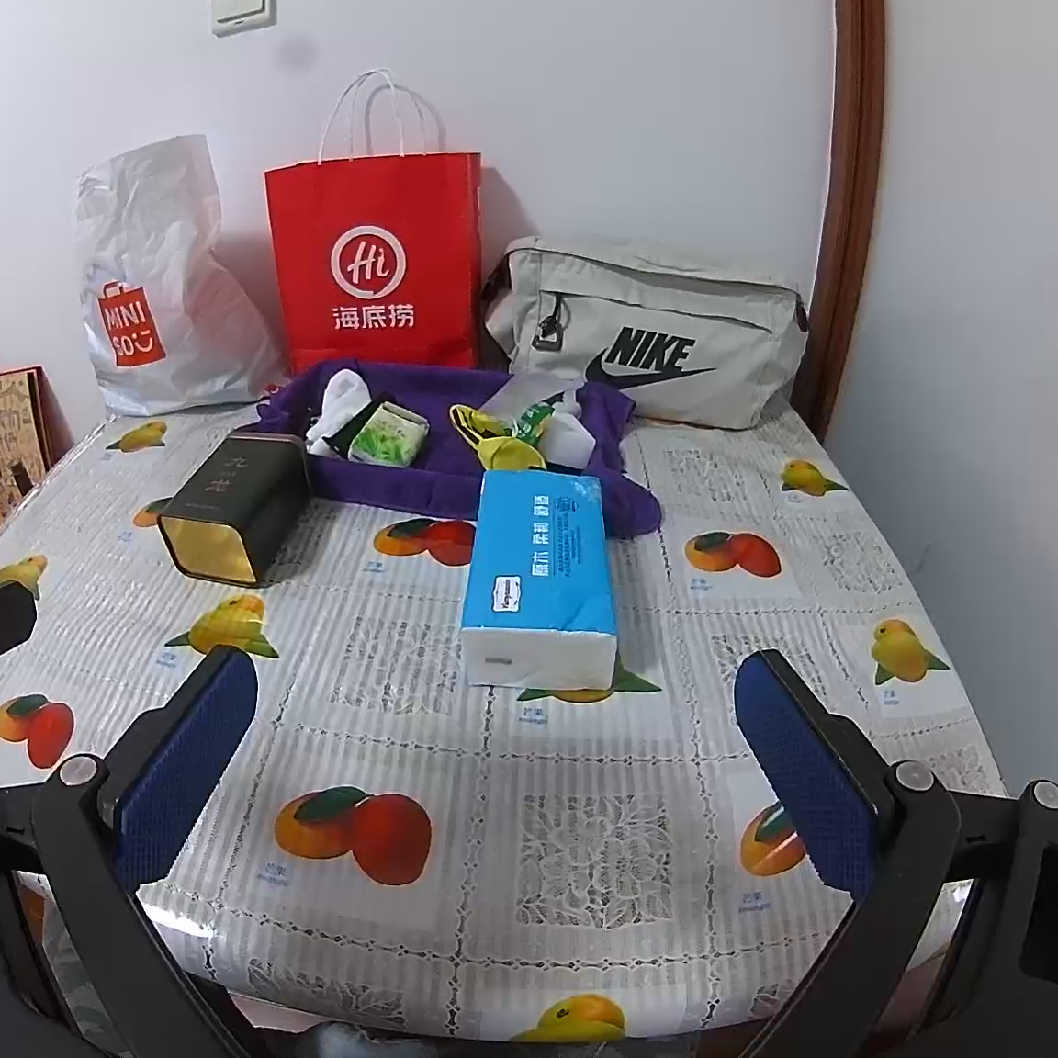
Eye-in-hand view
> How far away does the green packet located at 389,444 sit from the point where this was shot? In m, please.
approximately 0.50 m
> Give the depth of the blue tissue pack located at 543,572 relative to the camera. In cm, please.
approximately 33 cm
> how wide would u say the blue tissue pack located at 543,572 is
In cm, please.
approximately 9 cm
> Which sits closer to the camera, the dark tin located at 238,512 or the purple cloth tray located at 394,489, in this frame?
the dark tin
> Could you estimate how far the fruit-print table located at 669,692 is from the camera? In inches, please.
approximately 13 in
